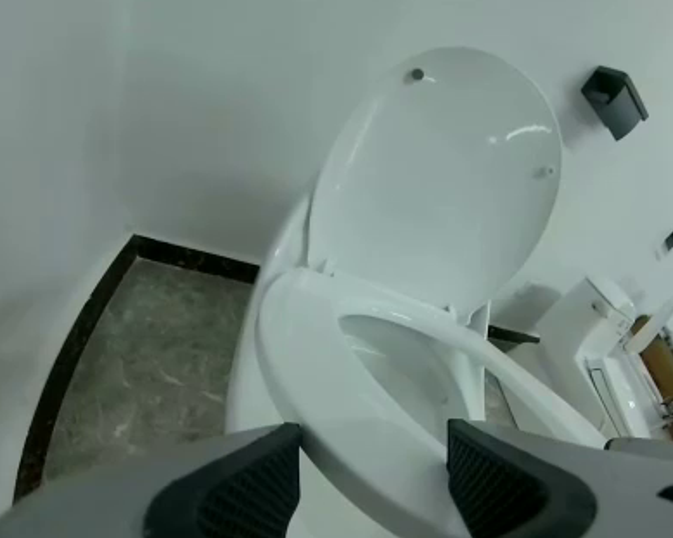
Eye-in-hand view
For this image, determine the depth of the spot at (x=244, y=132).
roughly 59.4 centimeters
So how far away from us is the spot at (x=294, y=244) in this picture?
roughly 39.1 centimeters
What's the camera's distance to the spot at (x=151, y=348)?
roughly 62.4 centimeters
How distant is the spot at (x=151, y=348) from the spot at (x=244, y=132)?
roughly 60.1 centimeters
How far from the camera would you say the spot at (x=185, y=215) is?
roughly 73.6 centimeters
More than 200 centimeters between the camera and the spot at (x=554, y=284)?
nope
